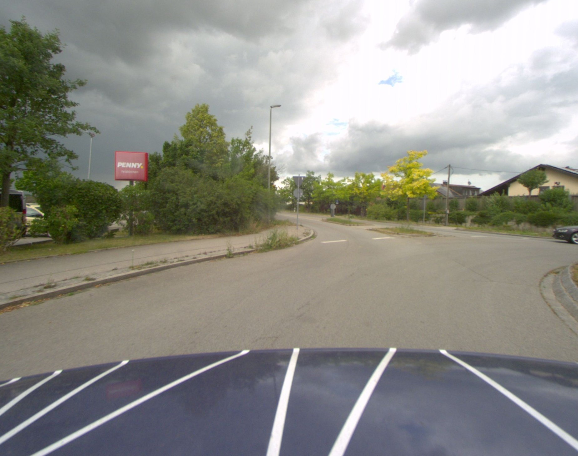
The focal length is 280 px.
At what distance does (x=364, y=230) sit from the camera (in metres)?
20.9

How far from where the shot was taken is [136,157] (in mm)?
15167

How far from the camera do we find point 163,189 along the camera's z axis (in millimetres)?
12124

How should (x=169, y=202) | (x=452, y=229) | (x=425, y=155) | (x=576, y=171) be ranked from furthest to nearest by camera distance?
(x=576, y=171) > (x=425, y=155) > (x=452, y=229) > (x=169, y=202)

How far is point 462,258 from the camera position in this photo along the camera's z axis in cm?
1002

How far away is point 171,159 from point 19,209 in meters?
7.29

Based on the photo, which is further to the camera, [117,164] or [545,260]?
[117,164]

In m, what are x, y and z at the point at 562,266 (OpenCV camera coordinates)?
(8.55, 1.19, 8.76)

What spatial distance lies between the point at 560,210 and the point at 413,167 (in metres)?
11.7

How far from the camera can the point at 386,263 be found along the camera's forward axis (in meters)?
8.97

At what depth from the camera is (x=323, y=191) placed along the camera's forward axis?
44402 mm

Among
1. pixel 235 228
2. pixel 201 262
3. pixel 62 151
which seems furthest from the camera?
pixel 235 228

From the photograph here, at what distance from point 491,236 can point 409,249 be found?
1167 centimetres

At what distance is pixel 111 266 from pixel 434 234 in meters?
18.7

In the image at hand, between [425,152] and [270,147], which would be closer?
[270,147]

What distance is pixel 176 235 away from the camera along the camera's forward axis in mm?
12340

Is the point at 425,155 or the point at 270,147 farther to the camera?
the point at 425,155

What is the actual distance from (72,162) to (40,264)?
4.36 metres

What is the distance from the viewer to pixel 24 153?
895 cm

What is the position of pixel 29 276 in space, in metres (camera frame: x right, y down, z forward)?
(-5.38, 0.99, 6.20)

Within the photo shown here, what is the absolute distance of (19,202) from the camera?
35.8 feet

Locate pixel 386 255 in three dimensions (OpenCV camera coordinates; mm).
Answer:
(3536, 975, 10337)

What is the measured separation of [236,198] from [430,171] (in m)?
21.1
